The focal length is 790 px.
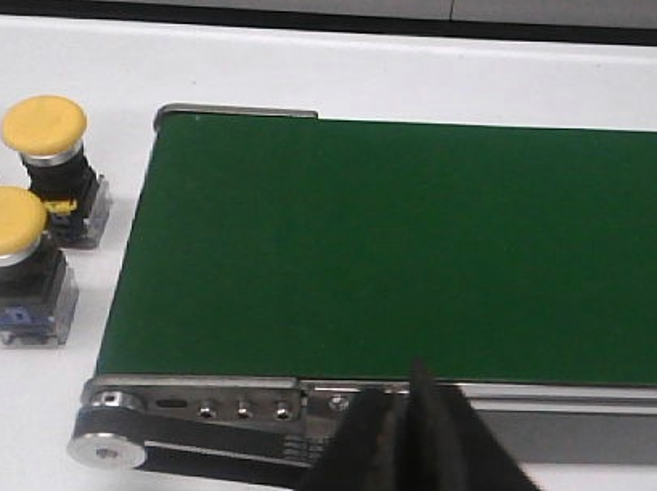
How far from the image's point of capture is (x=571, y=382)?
307 mm

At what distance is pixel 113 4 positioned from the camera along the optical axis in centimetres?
56.8

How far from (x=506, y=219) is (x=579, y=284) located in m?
0.046

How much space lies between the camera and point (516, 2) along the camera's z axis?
548 millimetres

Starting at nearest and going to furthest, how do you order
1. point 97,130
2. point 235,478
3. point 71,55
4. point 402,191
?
point 235,478, point 402,191, point 97,130, point 71,55

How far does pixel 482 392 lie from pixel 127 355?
138 millimetres

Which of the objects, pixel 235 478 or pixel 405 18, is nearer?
pixel 235 478

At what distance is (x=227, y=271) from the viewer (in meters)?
0.341

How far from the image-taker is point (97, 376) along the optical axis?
1.016 ft

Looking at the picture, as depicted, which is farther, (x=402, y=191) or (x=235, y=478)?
(x=402, y=191)

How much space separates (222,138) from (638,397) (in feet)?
0.738

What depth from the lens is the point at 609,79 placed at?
0.538m

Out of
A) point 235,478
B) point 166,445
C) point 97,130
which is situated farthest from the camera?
point 97,130

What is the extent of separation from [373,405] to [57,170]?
33.2 cm

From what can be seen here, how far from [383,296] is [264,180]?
8.6cm

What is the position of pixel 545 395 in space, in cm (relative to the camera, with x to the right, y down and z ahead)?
(8.6, 6.0, 30.7)

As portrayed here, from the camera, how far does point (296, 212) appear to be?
0.363 meters

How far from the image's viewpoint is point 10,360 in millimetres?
396

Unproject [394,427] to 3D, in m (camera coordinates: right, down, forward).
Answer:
(0.008, 0.022, 0.096)

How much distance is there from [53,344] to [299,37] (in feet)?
0.898

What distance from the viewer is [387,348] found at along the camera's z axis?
0.315m

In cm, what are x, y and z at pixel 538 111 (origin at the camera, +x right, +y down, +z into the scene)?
(13.9, -8.9, 51.6)

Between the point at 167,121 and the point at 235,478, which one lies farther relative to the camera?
the point at 167,121
